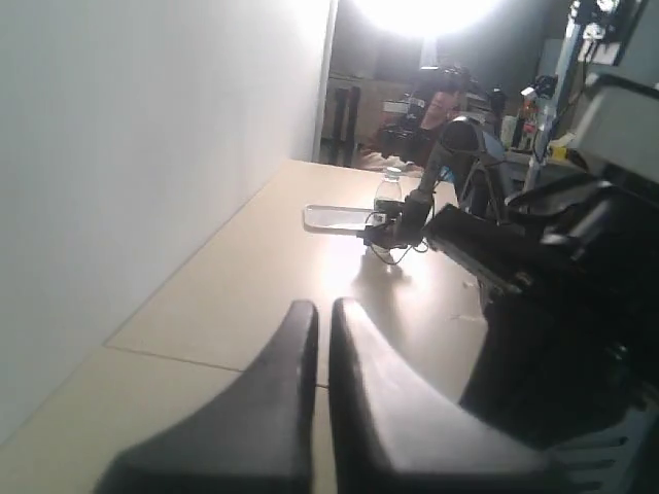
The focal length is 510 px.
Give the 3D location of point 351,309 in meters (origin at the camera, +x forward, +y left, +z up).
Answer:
(0.112, -0.005, -0.019)

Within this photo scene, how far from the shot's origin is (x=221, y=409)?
0.236ft

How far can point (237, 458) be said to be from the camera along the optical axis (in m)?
0.054

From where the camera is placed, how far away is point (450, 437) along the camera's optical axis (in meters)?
0.062

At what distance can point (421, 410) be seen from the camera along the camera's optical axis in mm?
70

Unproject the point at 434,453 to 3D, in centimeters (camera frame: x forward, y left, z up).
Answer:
(5.7, -1.2, -2.6)

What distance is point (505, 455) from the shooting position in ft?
0.194

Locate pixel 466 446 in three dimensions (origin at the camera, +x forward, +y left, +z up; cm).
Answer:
(6.0, -1.6, -2.6)

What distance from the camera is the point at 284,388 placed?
0.249 ft

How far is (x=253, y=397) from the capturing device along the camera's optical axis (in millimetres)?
73

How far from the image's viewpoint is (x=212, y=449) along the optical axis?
0.188 ft

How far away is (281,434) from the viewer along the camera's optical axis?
6.1 cm
